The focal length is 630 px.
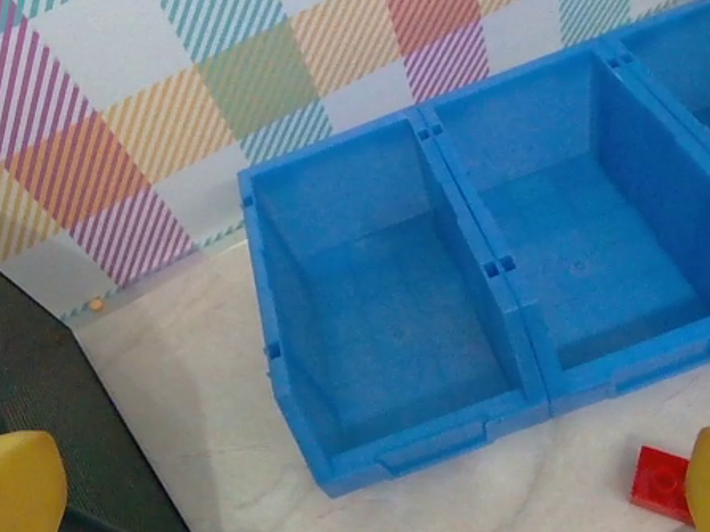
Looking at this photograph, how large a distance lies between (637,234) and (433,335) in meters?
0.180

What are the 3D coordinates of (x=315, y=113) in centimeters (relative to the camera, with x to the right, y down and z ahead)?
(-3.7, -14.5, 58.8)

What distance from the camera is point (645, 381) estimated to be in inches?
15.84

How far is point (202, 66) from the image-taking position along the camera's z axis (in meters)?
0.513

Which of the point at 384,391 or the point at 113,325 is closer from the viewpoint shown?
the point at 384,391

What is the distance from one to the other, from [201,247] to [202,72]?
0.624ft

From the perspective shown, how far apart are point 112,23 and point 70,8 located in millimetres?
30

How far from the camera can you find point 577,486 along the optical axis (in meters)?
0.403

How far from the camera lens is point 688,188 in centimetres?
40.3

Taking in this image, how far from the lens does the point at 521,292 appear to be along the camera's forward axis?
36.5 cm

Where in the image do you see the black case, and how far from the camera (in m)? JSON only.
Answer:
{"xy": [11, 370], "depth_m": 0.357}

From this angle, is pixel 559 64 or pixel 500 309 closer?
pixel 500 309

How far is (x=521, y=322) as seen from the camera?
36.4 centimetres

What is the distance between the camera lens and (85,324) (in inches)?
24.33

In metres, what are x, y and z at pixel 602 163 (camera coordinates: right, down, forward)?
(0.213, -0.088, 0.528)

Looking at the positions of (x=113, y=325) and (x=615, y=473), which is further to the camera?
(x=113, y=325)

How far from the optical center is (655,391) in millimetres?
422

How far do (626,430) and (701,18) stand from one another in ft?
1.068
